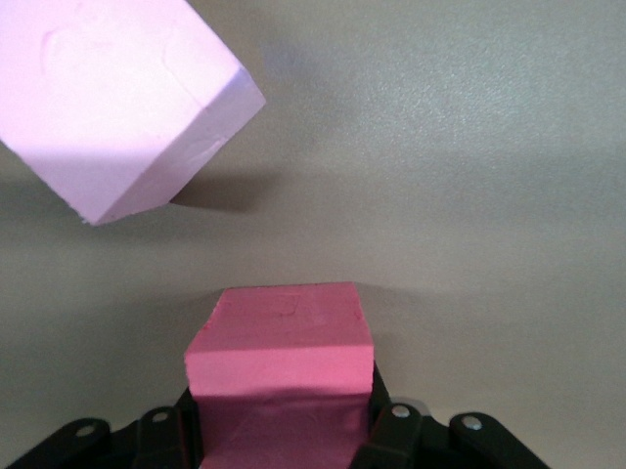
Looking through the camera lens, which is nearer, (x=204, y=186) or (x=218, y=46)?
(x=218, y=46)

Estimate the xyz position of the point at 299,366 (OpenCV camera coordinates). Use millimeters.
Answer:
(-5, 40, 116)

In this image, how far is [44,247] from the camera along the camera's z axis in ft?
0.55

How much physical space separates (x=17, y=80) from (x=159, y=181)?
4.5cm

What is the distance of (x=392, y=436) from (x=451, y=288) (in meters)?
0.09

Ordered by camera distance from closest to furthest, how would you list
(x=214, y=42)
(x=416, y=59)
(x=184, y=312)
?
(x=214, y=42) → (x=416, y=59) → (x=184, y=312)

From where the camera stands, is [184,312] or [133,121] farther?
[184,312]

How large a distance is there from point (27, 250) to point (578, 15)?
0.26m

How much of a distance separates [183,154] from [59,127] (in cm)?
3.4

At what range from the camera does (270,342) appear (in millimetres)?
120

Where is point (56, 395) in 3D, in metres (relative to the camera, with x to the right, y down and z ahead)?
(-0.128, 0.079, 0.186)

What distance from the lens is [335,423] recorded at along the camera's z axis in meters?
0.12

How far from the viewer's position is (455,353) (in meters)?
0.18

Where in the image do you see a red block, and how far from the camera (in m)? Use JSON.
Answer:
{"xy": [282, 343], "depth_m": 0.118}

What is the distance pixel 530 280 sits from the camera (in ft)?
0.57

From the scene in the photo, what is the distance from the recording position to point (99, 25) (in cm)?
9.9

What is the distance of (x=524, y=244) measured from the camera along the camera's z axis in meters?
0.17

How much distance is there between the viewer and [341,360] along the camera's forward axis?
11.6cm
